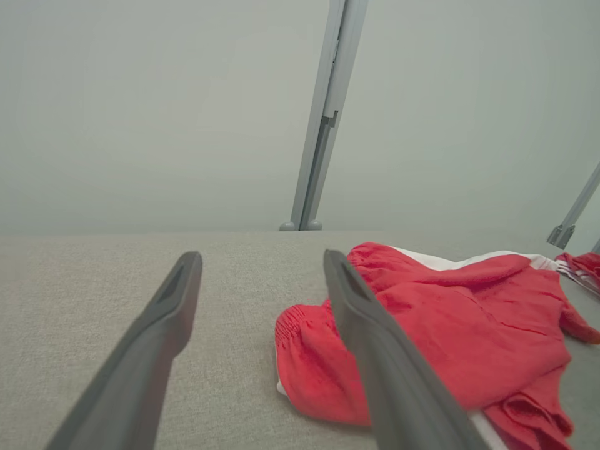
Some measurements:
<question>How far off is the point at x=415, y=356 from whoever took this picture? Use a full sentence.</question>
<answer>The point at x=415, y=356 appears at a camera distance of 2.7 inches.</answer>
<question>If you measured from the camera, would the garment seen at x=467, y=330 or the point at x=574, y=80 be closer? Use a full sentence.</question>
<answer>In this photo, of the garment seen at x=467, y=330 and the point at x=574, y=80, the one closer to the camera is the garment seen at x=467, y=330.</answer>
<question>Hey, which is nearer the camera, the point at x=227, y=167 or the point at x=382, y=205? Use a full sentence.</question>
<answer>Comparing the point at x=227, y=167 with the point at x=382, y=205, the nearer to the camera is the point at x=227, y=167.</answer>
<question>How much deeper does the point at x=217, y=76 sit in the image than the point at x=167, y=235? Use a full sentence.</question>
<answer>The range offset of the point at x=217, y=76 beyond the point at x=167, y=235 is 7.0 inches.</answer>
<question>Quick check: how far is the point at x=167, y=235 from the point at x=574, y=80? Use a full sentence.</question>
<answer>The estimated distance from the point at x=574, y=80 to the point at x=167, y=235 is 41.1 inches.</answer>
<question>distance between the point at x=217, y=76 and the garment seen at x=467, y=330? Use a full sentence.</question>
<answer>The Euclidean distance from the point at x=217, y=76 to the garment seen at x=467, y=330 measures 21.1 inches.</answer>
<question>How far does the camera sit from the point at x=132, y=267? Use a full sentence.</question>
<answer>The distance from the camera to the point at x=132, y=267 is 11.5 inches.</answer>
